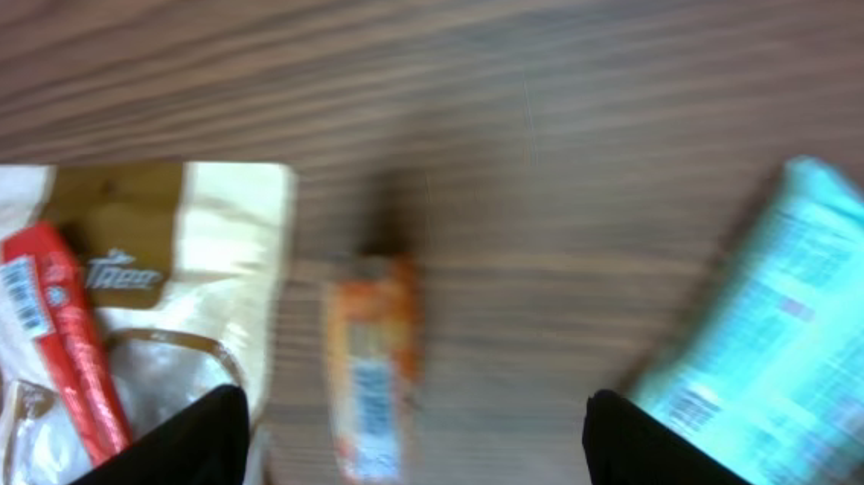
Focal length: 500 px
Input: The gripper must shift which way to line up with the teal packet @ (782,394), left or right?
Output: right
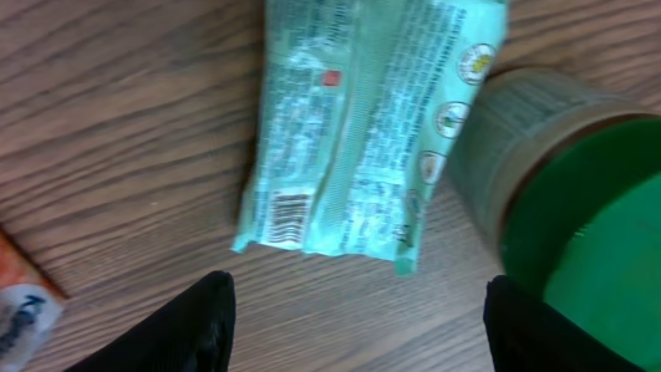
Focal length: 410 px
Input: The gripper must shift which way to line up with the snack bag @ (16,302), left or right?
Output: left
